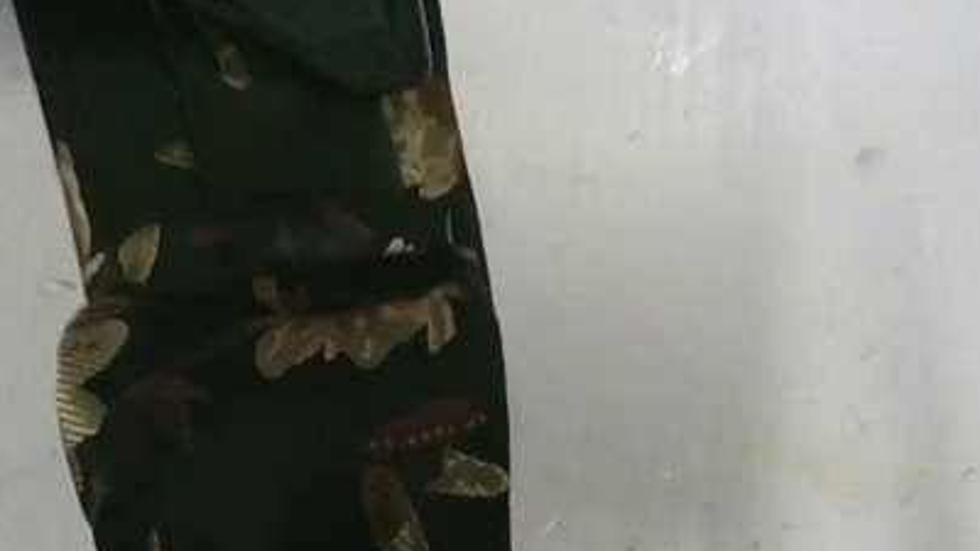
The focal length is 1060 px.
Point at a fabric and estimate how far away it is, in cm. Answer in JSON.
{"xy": [280, 344], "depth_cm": 10.7}
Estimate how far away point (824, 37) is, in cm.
17.4
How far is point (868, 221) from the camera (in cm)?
16.8
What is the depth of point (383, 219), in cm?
12.5
